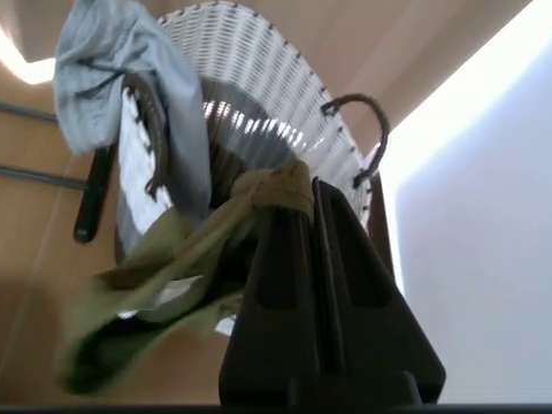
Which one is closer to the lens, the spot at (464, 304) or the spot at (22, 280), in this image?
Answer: The spot at (22, 280).
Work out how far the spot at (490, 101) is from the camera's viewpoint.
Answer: About 80.7cm.
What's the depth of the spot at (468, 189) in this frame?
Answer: About 82.6cm.
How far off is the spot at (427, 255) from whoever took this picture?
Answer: About 90.8cm.
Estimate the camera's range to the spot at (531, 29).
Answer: About 72.7cm.
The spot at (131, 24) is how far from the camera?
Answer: About 38.1cm.
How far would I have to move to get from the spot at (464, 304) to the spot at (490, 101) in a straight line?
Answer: About 44.6cm.
